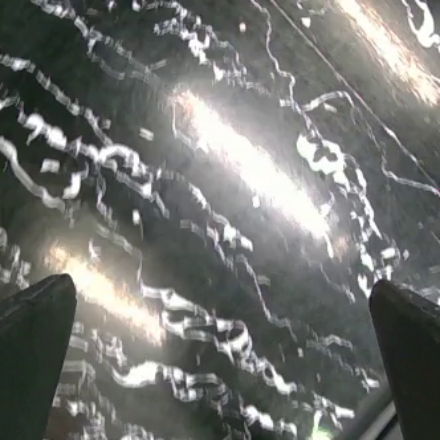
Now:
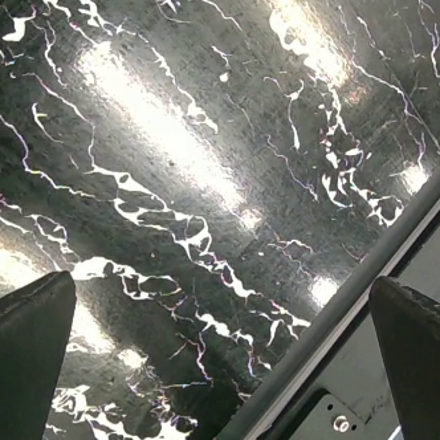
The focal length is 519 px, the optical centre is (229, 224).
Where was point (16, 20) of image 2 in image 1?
[73, 175]
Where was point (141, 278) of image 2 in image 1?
[188, 378]
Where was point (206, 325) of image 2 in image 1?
[250, 416]
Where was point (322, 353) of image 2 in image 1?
[368, 439]
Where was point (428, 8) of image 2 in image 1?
out of view
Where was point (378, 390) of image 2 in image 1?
out of view
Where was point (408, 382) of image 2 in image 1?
on the gripper
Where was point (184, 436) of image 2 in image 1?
out of view
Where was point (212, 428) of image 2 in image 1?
out of view
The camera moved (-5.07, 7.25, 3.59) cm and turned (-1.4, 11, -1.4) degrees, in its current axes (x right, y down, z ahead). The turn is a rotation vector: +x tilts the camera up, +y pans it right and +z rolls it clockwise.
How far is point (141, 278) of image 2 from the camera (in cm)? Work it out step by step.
Same point in image 1: (188, 378)
Lens distortion: small
Corrected for the turn = (188, 378) rotated by (1.4, -11, 1.4) degrees = (82, 367)
Shift in y = 367 − 278 = 89 px
Pixels from centre = 367 − 224 = 143 px
Depth = (focal length × move down − pixels from centre × move ahead) / shift = (519 × 7.25 − 143 × 3.59) / 89 = (3762.75 − 513.37) / 89 = 3249.38 / 89 = 36.5 cm
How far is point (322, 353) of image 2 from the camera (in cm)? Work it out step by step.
Same point in image 1: (368, 439)
Lens distortion: small
Corrected for the turn = (368, 439) rotated by (1.4, -11, 1.4) degrees = (260, 420)
Shift in y = 420 − 353 = 67 px
Pixels from centre = 420 − 224 = 196 px
Depth = (focal length × move down − pixels from centre × move ahead) / shift = (519 × 7.25 − 196 × 3.59) / 67 = (3762.75 − 703.64) / 67 = 3059.11 / 67 = 45.7 cm
